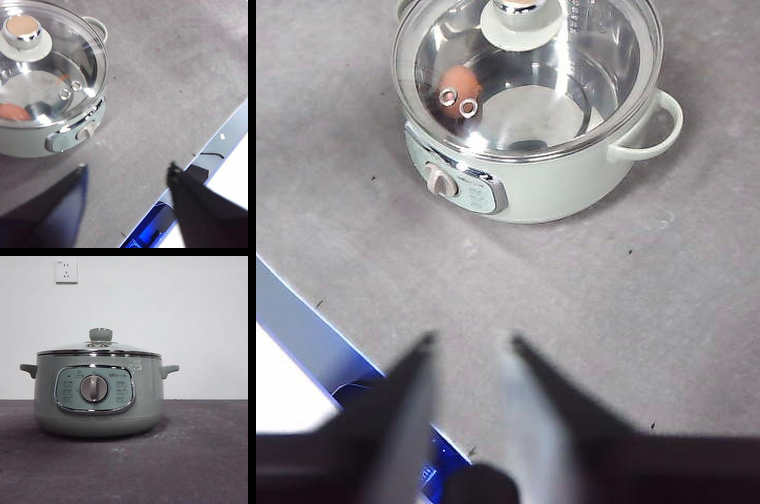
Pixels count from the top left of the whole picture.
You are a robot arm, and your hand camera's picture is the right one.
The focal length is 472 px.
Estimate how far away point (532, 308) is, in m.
0.47
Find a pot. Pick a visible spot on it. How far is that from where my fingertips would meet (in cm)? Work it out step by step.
Where the fingertips would meet: at (471, 341), depth ≈ 13.4 cm
Pot: at (537, 179), depth ≈ 40.4 cm
Forward = object depth − fingertip depth = 40.4 − 13.4 = 27.0 cm
Right of the fingertips ≈ 5.6 cm
Down from the fingertips ≈ -8.7 cm
Total distance = √(forward² + right² + down²) = √(27.0² + 5.6² + (-8.7)²) = 28.9 cm
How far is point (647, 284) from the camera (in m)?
0.47
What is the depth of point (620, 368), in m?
0.44
